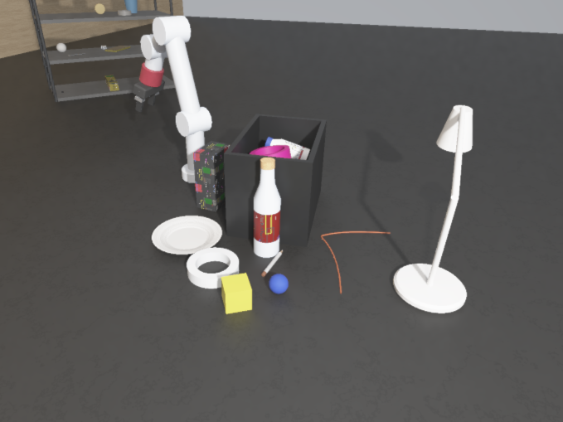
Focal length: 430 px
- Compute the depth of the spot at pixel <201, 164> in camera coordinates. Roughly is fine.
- 1098 millimetres
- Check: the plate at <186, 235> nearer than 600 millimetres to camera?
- no
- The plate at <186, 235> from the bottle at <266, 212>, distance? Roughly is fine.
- 242 millimetres
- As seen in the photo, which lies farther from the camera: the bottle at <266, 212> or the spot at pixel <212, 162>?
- the spot at pixel <212, 162>
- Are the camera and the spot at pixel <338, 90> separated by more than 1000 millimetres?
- yes
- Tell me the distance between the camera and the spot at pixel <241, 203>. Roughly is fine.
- 1003 millimetres
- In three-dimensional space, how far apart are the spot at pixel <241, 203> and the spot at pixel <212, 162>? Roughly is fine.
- 156 millimetres
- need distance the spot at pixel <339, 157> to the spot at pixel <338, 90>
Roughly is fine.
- 912 millimetres
